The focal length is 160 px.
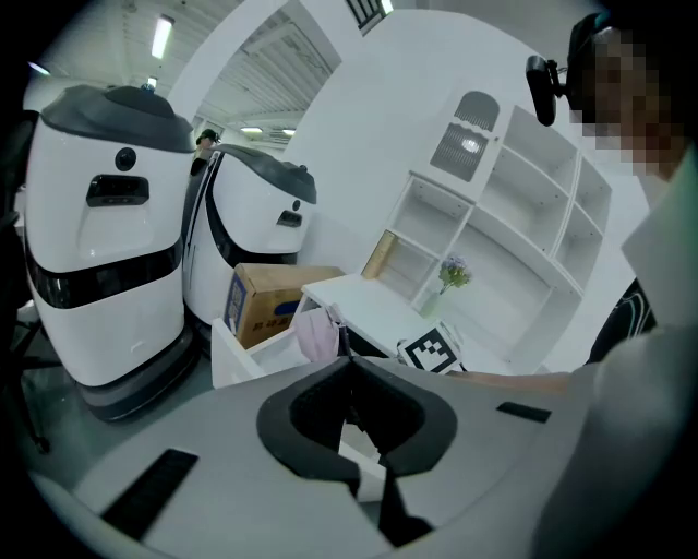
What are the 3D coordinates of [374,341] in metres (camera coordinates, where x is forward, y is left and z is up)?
(0.374, -0.060, -0.153)

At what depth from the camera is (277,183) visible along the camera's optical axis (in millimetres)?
581

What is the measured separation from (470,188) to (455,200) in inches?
3.16

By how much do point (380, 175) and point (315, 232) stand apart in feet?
1.855

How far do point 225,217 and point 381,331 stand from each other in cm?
70.6

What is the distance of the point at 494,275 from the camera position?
72.6cm

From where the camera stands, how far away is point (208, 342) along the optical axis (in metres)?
0.655

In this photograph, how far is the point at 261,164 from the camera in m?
0.522

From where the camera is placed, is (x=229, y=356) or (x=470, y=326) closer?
(x=229, y=356)

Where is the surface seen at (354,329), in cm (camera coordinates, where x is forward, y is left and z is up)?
(39.0, -1.3, -12.8)

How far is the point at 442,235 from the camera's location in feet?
2.682

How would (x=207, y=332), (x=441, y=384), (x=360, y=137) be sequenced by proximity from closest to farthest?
(x=441, y=384) → (x=207, y=332) → (x=360, y=137)

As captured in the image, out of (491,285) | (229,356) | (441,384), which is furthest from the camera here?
(491,285)

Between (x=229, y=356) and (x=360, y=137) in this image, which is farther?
(x=360, y=137)

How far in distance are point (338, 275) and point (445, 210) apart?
67.0 centimetres

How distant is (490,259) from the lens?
0.728 meters

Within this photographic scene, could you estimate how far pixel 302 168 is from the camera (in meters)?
0.668

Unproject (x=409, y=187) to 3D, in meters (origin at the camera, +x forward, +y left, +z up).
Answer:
(0.639, -0.260, 0.390)

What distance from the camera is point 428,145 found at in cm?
56.5

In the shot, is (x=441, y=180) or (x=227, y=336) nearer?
(x=227, y=336)

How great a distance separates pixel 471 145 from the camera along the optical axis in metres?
0.491

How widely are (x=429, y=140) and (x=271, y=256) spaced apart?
3.009ft

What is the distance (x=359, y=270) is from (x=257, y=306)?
460 mm
